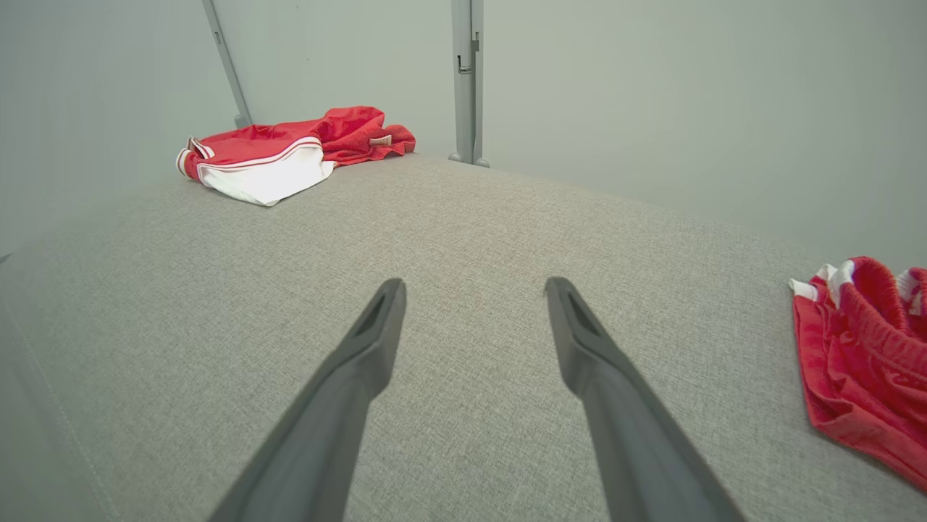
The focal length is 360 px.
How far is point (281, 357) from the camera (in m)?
0.225
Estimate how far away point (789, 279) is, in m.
0.267
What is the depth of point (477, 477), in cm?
16.5
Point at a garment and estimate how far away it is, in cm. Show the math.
Position in the image: (258, 162)
Edge pixels: (193, 179), (412, 135)
Size in the image = √((412 − 193)² + (179 − 135)²) = 223 px
True size ≈ 29.0 cm
Depth = focal length × true size ÷ size in the image = 360 × 29.0 ÷ 223 = 46.8 cm
